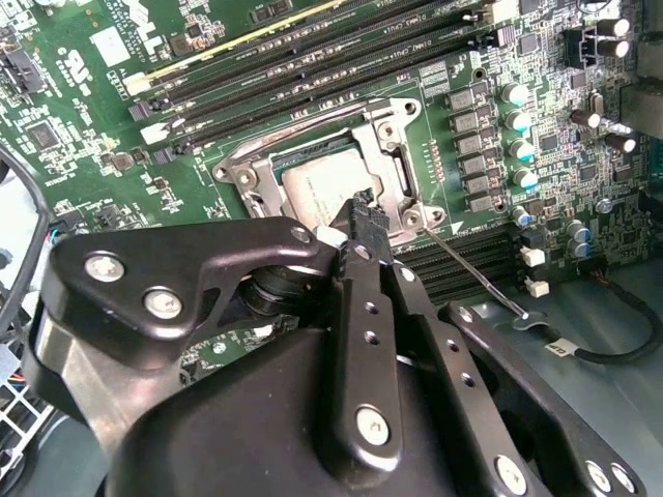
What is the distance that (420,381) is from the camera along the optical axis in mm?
90

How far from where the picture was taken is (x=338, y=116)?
0.186m

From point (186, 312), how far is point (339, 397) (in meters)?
0.030

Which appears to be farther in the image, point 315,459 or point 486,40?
point 486,40

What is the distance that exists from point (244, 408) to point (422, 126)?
15.8 cm

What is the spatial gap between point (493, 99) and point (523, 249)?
7.5cm

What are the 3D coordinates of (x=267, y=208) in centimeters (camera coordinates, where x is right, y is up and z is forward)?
(-3.1, 1.9, 20.3)

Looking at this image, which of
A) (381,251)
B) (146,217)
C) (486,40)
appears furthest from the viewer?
(146,217)

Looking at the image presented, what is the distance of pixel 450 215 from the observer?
210 mm

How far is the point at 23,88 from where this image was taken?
183 millimetres

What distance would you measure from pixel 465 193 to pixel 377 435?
0.531ft

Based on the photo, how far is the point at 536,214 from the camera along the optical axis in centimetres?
20.9

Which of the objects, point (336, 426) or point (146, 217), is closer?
point (336, 426)

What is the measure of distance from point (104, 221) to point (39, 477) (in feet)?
0.522

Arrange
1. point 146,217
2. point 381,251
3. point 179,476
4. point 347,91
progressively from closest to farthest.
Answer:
1. point 179,476
2. point 381,251
3. point 347,91
4. point 146,217

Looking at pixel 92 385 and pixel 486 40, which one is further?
pixel 486 40

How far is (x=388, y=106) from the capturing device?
0.182 m

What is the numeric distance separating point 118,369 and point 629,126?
0.216 m

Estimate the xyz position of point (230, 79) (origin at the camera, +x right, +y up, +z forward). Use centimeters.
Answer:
(-4.3, 7.2, 17.7)

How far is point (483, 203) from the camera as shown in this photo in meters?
0.199

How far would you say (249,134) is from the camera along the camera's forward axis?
192 mm

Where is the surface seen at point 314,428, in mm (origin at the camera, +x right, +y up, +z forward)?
(-3, -30, 68)

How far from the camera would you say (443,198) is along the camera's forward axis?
20.6 centimetres
